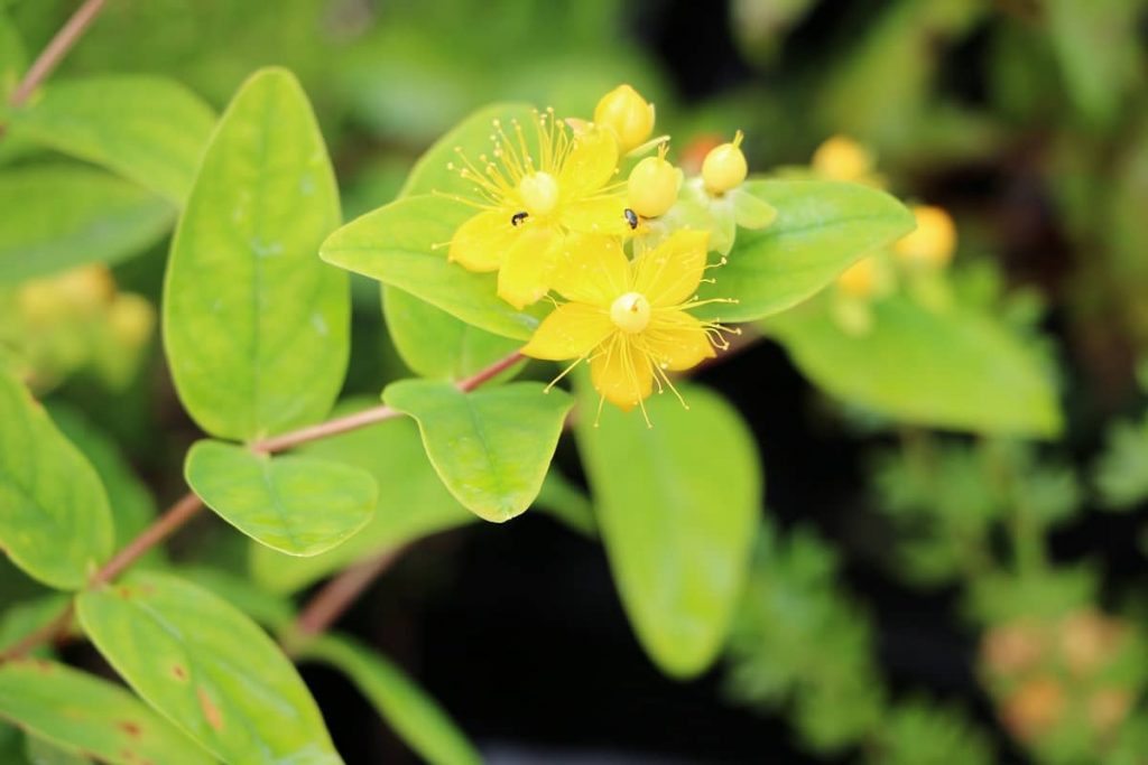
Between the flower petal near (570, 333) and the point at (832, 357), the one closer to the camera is the flower petal near (570, 333).
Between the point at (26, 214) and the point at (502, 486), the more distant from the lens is the point at (26, 214).
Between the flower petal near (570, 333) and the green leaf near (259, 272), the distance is 1.9 inches.
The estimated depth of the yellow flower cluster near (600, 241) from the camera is 9.2 inches.
